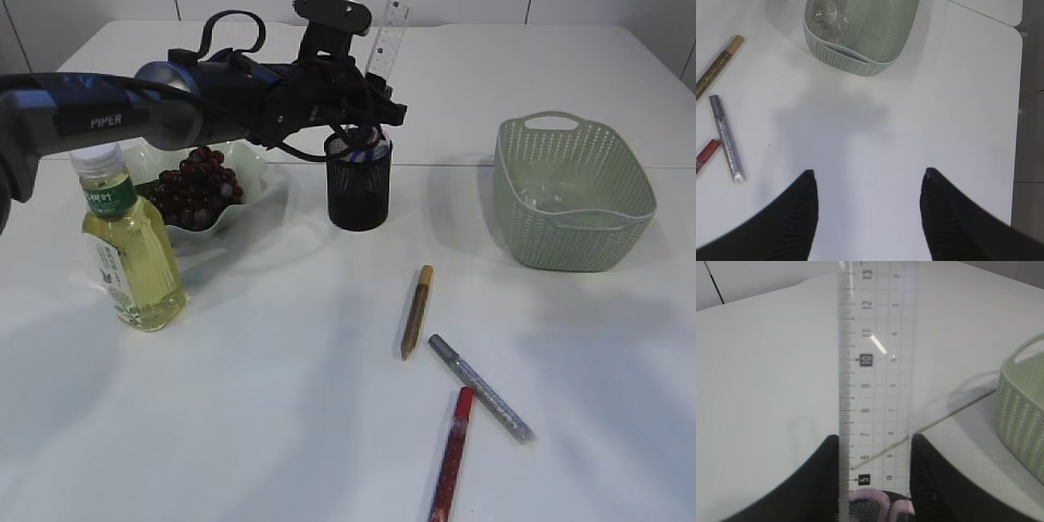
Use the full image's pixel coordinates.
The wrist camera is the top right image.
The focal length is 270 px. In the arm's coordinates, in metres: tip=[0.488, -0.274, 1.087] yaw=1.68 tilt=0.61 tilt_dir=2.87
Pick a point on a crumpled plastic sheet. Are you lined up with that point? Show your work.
Crumpled plastic sheet: at (829, 16)
Going straight down, the gripper lands at: (814, 163)
Gap right in the image ~ 0.016 m
Gap up in the image ~ 0.230 m
Image right, in the arm's axes = (cos(yaw), sin(yaw)) = (cos(1.68), sin(1.68)) = (-0.109, 0.994)
Image up, in the arm's axes = (-sin(yaw), cos(yaw)) = (-0.994, -0.109)
Move = gap right * image right + gap up * image up = 0.016 * (-0.109, 0.994) + 0.230 * (-0.994, -0.109) = (-0.230, -0.009) m
Target = tip + move = (0.488, -0.274) + (-0.230, -0.009) = (0.258, -0.283) m
Distance to move = sqrt((-0.230)**2 + (-0.009)**2) = 0.230 m
Lined up (within 0.02 m)? 0.230 >= 0.02, so no
